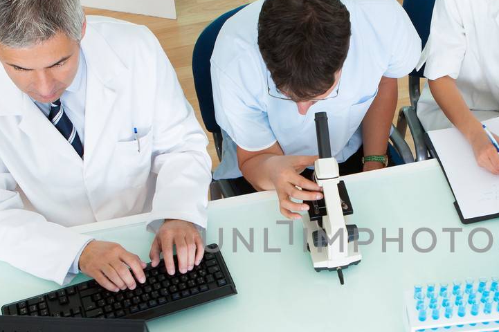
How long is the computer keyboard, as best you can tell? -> 1.3 feet
